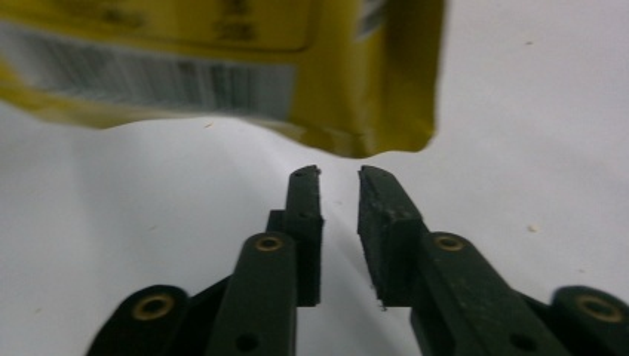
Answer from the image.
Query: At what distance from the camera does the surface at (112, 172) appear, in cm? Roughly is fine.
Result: ~17 cm.
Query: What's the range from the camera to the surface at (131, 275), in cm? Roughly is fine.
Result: ~13 cm.
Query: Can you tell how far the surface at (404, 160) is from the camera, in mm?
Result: ~146 mm.
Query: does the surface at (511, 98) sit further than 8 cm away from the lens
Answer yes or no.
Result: Yes.
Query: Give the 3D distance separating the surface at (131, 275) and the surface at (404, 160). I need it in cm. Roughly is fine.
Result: ~13 cm.
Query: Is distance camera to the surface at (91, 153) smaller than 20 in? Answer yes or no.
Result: Yes.
